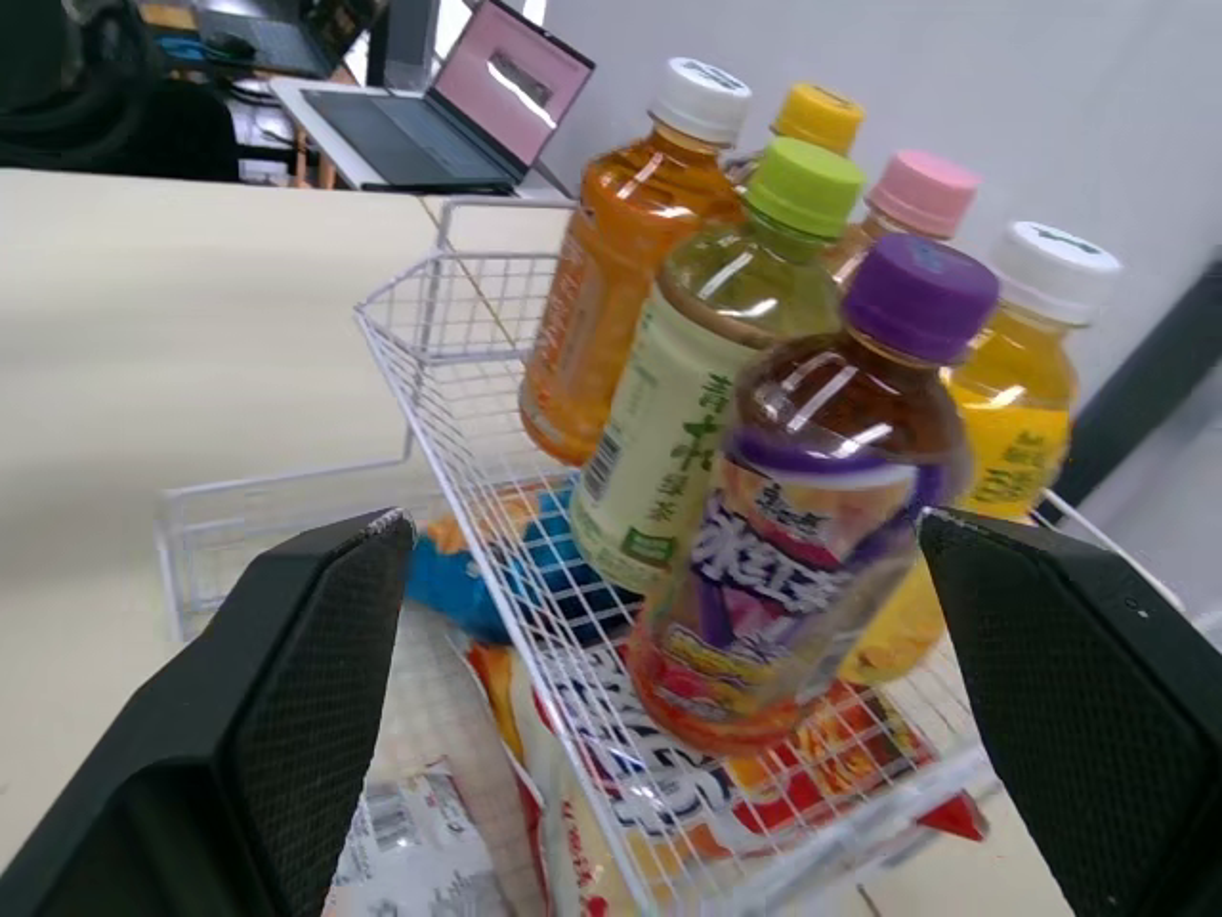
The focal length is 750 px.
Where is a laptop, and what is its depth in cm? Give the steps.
Pixel: (472, 134)
Endpoints: (368, 162), (579, 53)
Size in the image = √((579 - 368)² + (162 - 53)²) = 237 px
Physical size ≈ 38.2 cm
Distance from the camera = focal length · physical size / size in the image = 750 · 38.2 / 237 = 120.9 cm
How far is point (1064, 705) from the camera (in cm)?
7.2
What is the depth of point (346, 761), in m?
0.078
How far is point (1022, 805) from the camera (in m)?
0.080
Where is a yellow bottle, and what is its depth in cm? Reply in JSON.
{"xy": [1016, 383], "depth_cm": 20.6}
